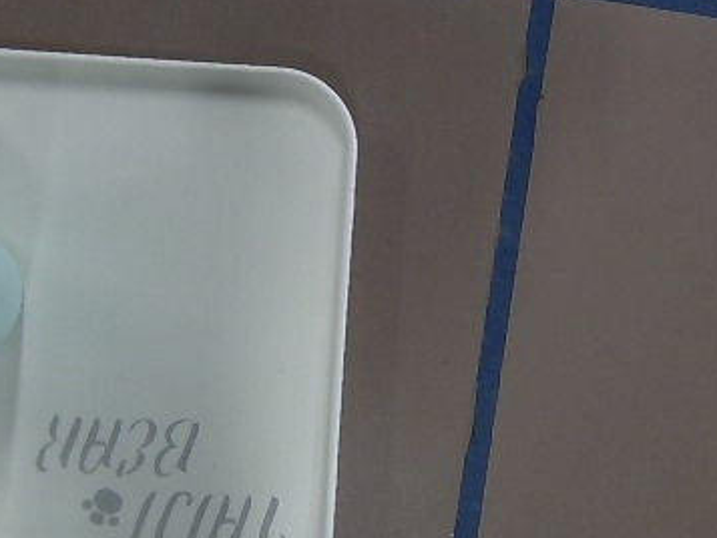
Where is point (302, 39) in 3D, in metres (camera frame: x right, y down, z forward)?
(-0.024, -0.098, 0.390)

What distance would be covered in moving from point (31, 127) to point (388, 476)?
0.687 ft

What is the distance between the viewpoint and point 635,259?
0.397 m

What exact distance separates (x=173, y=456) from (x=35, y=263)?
9.9cm

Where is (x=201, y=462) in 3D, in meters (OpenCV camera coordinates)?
(-0.065, 0.080, 0.395)

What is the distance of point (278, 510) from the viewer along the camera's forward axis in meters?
0.395

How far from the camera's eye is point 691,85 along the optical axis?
395mm

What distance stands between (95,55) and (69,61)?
0.012 m

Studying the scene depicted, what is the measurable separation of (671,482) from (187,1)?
0.953ft

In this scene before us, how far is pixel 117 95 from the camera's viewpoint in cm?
38.8

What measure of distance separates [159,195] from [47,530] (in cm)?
14.5

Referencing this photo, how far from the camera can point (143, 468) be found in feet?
1.293

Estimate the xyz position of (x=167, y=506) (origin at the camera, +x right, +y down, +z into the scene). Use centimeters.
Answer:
(-7.9, 9.8, 39.5)

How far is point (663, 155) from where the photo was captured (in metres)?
0.395

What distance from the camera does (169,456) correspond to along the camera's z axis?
1.293ft

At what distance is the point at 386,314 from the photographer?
1.294ft

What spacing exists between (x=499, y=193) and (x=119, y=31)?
0.175 m

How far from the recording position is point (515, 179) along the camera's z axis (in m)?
0.394
